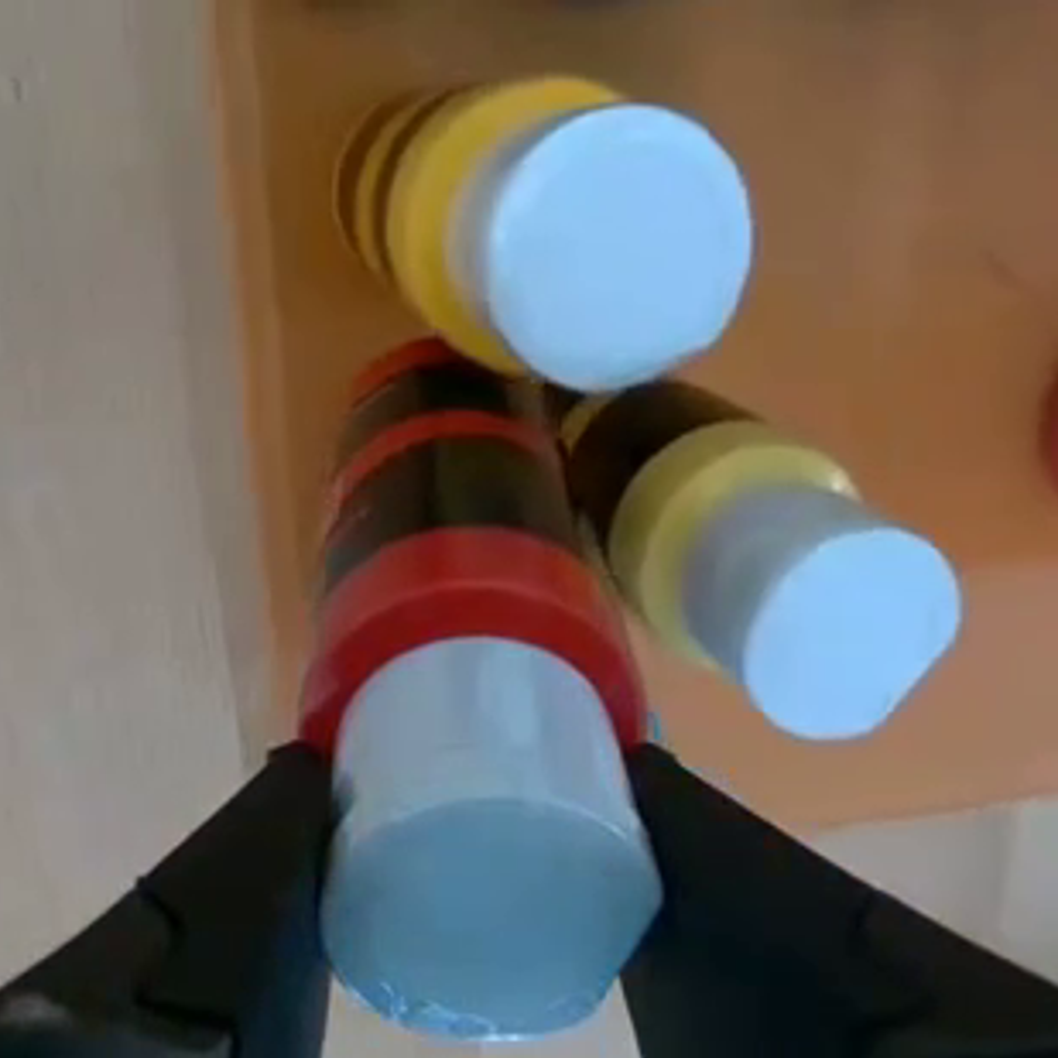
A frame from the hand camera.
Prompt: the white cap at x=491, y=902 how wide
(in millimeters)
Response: About 23 millimeters.

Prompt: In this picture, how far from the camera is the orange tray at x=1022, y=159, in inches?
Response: It's 8.3 inches away.

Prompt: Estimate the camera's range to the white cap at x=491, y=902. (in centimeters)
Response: I'd say 8.7 centimeters.

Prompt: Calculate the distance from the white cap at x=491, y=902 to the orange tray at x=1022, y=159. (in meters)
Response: 0.201 meters or so.

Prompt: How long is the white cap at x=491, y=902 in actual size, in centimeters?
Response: It measures roughly 3.4 centimeters.

